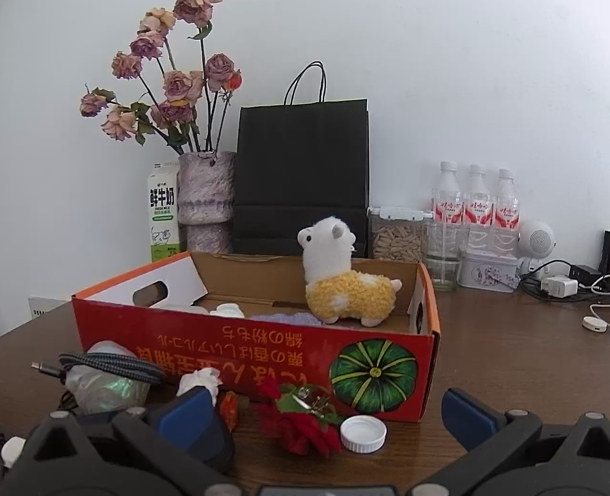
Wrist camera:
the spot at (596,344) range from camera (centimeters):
32.5
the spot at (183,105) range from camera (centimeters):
58.5
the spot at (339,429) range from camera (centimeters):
21.1
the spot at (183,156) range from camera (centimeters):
68.5
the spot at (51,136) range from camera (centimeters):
92.2
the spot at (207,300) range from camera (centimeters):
49.7
